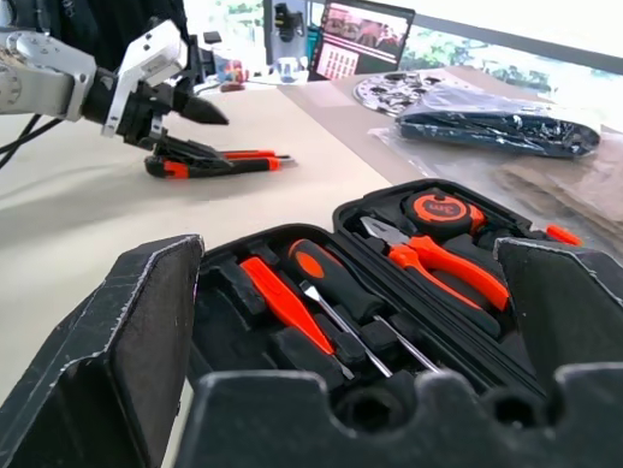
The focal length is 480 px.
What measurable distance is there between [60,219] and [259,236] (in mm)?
190

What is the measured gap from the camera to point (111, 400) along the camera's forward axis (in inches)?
2.43

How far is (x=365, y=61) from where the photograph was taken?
1044 millimetres

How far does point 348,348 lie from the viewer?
282 millimetres

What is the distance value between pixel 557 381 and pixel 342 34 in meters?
1.132

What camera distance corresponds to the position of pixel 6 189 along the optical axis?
0.459 meters

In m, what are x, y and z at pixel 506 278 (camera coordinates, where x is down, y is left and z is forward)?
(0.009, -0.041, 0.099)

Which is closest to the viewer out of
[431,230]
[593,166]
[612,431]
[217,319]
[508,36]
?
[612,431]

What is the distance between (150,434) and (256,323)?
241 mm

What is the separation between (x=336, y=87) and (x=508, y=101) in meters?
0.294

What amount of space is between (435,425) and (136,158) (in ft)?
1.760

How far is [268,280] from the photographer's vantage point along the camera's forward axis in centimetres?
32.8

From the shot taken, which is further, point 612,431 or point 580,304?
point 580,304

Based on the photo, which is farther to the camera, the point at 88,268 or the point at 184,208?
the point at 184,208

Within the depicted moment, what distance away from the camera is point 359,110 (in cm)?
70.3

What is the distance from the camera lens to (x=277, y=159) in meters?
0.520

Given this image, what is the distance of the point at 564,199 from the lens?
448 millimetres

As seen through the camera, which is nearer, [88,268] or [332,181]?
[88,268]

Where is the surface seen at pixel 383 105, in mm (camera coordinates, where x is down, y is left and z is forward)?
(-192, -107, 708)

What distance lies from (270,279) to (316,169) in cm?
23.2

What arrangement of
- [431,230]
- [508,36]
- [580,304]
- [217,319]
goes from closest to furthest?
[580,304], [217,319], [431,230], [508,36]

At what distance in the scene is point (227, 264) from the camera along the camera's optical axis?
0.345 meters

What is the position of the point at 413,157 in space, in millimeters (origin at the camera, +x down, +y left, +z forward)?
(-90, -119, 554)
